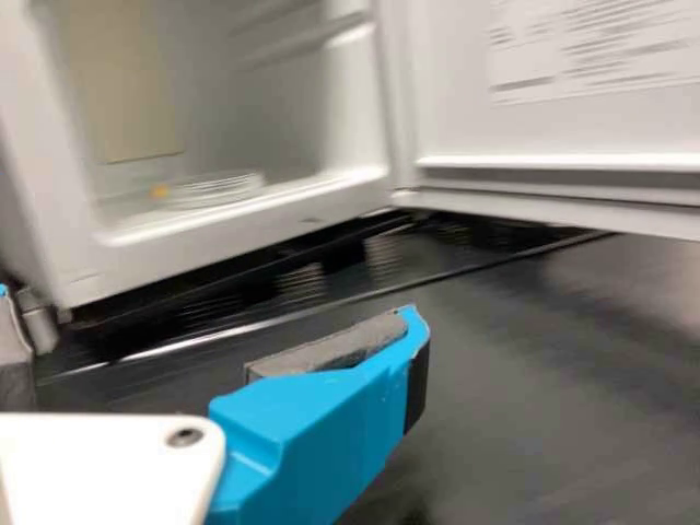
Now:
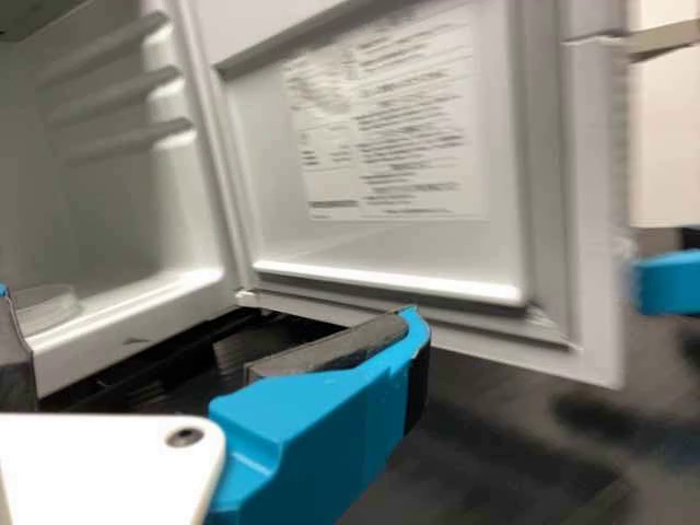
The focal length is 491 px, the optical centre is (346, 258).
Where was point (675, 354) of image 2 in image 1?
out of view
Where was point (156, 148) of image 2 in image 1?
[328, 45]
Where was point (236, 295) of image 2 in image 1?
[392, 196]
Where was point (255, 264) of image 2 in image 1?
[419, 160]
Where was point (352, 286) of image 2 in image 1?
[533, 172]
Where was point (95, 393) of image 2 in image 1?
[275, 262]
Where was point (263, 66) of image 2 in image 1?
out of view
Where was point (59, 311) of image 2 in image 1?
[247, 187]
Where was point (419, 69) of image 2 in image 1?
out of view
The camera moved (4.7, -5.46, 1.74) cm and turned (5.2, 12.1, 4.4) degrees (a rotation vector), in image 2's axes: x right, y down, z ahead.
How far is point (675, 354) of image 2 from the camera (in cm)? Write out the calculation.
Match in image 1: out of view, so can't triangulate
Estimated depth ≈ 36.2 cm
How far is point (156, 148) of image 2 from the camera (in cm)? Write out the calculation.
Match in image 1: (328, 45)
Lens distortion: small
Corrected for the turn = (328, 45) rotated by (-5.2, -12.1, -4.4) degrees = (209, 96)
Shift in x = 209 - 156 = 53 px
Pixels from centre = 209 - 346 = -137 px
Depth = (focal length · move right - pixels from centre · move ahead) / shift = (491 · 4.7 - (-137) · 1.74) / 53 = (2307.7 - (-238.38)) / 53 = 2546.08 / 53 = 48.0 cm
